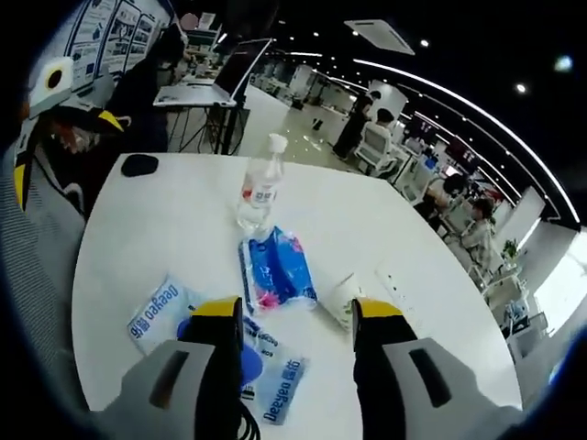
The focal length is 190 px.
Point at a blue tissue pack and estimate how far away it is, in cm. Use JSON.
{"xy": [273, 268], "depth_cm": 28.6}
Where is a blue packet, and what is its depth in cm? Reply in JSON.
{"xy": [288, 373], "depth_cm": 17.9}
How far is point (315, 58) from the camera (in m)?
4.52
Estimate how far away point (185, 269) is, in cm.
24.3
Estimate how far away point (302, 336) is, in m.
0.24
